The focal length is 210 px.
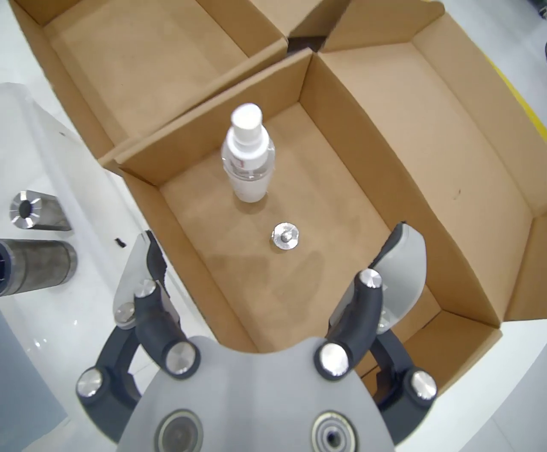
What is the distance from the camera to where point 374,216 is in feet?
0.779

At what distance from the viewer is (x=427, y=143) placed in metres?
0.200

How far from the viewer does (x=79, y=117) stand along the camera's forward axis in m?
0.195

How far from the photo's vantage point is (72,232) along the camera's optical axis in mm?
229

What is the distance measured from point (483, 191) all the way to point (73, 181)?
39.8 centimetres

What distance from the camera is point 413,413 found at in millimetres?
56

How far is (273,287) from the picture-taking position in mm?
225

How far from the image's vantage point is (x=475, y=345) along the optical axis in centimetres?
16.7

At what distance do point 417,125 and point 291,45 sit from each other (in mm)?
151

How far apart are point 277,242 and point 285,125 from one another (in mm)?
140

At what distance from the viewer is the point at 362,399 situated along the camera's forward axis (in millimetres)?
49

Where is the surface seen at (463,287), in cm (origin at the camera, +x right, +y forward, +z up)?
(19.4, 18.6, -6.8)

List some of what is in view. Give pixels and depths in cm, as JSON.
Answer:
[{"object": "bottle", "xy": [249, 154], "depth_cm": 12.4}]

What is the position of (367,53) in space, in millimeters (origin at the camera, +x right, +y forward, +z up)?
(113, 214, 181)

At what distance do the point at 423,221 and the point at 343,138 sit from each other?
4.58 inches

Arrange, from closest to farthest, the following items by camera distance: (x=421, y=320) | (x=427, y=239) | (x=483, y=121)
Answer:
(x=427, y=239), (x=421, y=320), (x=483, y=121)

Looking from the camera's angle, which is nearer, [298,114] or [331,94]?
[331,94]

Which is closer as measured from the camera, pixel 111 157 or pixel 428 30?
pixel 111 157
